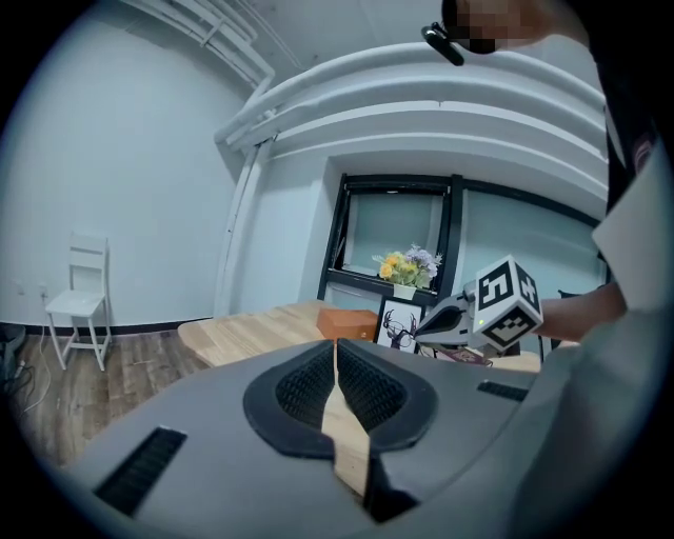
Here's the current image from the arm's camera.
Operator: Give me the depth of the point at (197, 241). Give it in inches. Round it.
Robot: 49 inches.
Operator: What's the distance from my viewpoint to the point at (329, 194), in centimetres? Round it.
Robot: 121 centimetres.
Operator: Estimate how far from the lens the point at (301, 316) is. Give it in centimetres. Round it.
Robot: 69 centimetres.
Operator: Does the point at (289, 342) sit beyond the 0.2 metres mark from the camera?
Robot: Yes.
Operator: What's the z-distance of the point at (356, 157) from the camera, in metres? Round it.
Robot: 1.04 metres.
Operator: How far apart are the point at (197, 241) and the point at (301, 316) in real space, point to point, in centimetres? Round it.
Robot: 138 centimetres.
